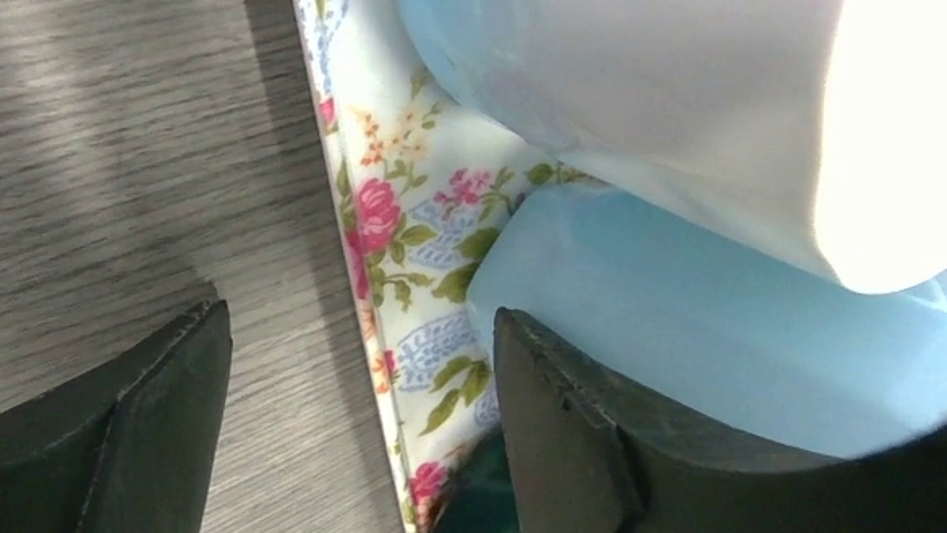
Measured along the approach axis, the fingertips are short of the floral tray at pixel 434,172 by 3.4 cm.
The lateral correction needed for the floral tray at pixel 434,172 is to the right.
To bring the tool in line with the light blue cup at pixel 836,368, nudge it right.
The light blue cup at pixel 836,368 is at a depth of 10.8 cm.
